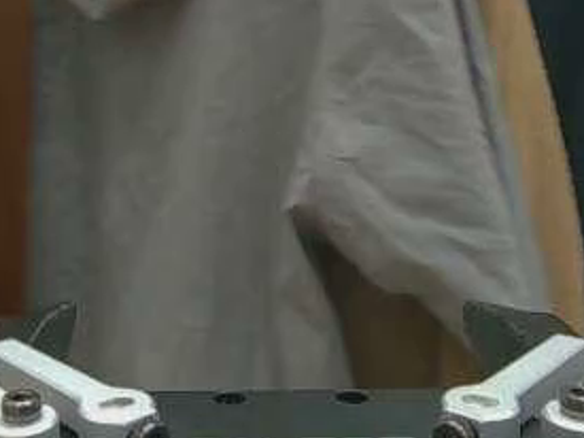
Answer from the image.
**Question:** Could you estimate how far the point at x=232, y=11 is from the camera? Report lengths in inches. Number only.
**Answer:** 18.3

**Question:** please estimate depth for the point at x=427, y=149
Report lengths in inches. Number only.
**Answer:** 16.2

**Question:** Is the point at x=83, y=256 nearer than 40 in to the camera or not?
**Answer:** yes

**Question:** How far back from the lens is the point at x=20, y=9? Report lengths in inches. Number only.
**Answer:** 19.3

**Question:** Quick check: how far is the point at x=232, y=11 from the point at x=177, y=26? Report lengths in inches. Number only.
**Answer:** 1.7

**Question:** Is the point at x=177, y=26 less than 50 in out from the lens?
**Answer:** yes

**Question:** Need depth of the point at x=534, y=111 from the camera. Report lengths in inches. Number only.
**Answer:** 18.7

